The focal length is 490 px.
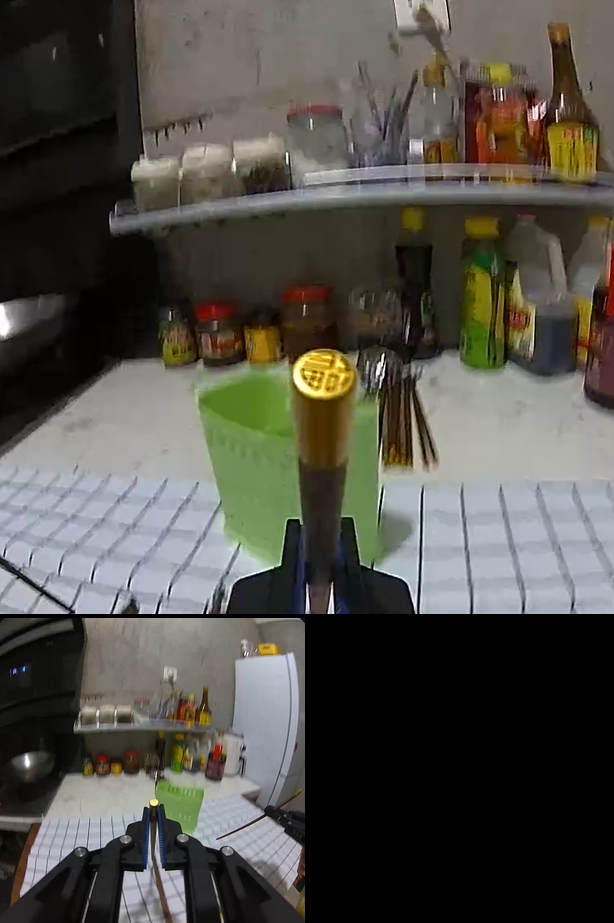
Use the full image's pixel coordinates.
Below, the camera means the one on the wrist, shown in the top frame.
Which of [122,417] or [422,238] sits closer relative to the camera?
[122,417]

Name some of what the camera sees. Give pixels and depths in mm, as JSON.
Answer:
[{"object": "like chopstick", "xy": [324, 421], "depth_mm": 64}, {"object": "marble counter", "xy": [552, 437], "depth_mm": 525}, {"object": "white checked cloth", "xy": [591, 588], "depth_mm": 282}, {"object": "green plastic utensil holder", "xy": [255, 460], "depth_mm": 343}]

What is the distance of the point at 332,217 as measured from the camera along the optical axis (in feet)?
2.728

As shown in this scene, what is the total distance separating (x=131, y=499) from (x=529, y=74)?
2.793 feet

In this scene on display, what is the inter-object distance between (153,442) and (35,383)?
1.115 ft

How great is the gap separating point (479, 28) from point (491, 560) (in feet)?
2.604

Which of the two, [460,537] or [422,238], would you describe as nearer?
[460,537]

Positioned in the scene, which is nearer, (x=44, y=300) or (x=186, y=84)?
(x=186, y=84)

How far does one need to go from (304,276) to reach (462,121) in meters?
0.379

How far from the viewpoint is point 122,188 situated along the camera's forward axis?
2.836 ft

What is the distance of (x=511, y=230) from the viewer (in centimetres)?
73.5

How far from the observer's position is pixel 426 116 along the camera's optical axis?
701mm

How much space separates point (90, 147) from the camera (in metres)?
0.841

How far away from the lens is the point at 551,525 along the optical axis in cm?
36.9

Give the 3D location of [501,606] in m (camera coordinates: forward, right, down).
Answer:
(0.286, 0.143, 0.209)

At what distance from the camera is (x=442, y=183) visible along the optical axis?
0.682 metres

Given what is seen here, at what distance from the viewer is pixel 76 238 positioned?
2.977 feet

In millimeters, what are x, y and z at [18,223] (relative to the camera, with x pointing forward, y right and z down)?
(922, -610, -210)
